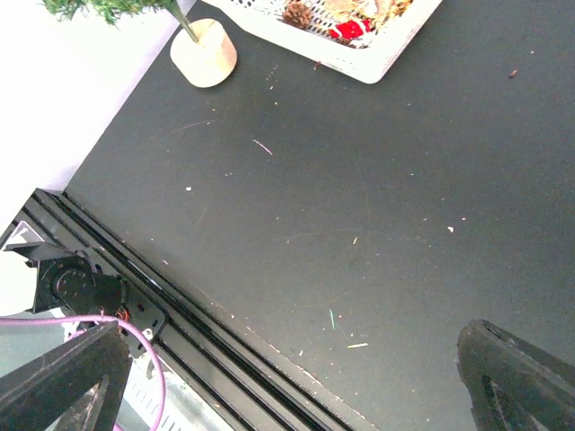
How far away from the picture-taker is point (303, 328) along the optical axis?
41.4cm

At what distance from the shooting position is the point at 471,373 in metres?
0.088

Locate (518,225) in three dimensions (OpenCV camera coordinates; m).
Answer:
(0.250, 0.010, 0.371)

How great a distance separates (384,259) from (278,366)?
177 millimetres

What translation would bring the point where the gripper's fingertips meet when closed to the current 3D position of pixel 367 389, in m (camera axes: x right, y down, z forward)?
(0.086, 0.150, 0.276)

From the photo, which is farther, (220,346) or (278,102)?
(278,102)

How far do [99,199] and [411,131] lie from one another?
0.508 m

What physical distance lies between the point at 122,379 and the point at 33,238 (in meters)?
0.659

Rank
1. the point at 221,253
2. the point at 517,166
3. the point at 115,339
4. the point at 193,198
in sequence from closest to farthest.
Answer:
the point at 115,339 < the point at 517,166 < the point at 221,253 < the point at 193,198

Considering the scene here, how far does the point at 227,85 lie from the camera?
57.7cm

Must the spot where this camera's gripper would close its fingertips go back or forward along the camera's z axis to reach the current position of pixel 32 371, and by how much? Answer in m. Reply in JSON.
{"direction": "back", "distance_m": 0.030}

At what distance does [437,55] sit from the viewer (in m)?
0.466

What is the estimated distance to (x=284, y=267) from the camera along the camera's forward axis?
1.462ft

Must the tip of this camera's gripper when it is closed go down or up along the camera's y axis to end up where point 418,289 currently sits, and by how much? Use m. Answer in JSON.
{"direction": "down", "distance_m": 0.047}

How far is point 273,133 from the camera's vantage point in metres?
0.516

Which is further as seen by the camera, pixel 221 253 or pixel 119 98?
pixel 119 98

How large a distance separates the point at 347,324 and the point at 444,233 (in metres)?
0.150

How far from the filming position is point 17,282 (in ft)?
1.192

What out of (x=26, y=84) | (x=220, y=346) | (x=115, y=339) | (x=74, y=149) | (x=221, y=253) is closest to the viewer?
(x=115, y=339)

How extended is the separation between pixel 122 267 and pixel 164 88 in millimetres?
323

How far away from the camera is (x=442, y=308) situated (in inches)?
14.60

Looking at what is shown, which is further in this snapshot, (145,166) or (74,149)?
(74,149)

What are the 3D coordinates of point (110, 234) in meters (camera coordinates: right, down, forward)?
(-0.282, 0.030, 0.570)

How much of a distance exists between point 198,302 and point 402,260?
0.271m

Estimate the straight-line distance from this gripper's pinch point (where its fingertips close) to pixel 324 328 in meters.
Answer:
0.327

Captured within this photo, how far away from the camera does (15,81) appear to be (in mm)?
558

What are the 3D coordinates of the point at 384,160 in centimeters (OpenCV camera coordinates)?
(12.8, -7.1, 44.4)
